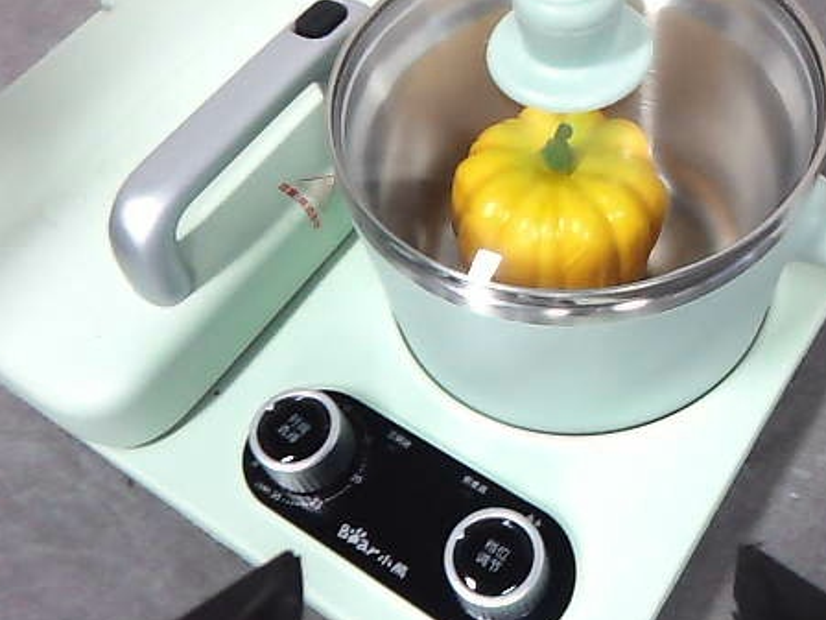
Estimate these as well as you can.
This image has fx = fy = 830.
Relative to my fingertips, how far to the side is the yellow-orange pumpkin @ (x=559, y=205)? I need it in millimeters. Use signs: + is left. -15
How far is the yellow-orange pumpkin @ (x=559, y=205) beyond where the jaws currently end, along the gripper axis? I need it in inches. 7
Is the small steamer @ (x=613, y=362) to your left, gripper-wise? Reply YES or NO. NO
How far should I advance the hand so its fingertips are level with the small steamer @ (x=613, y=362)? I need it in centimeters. 14
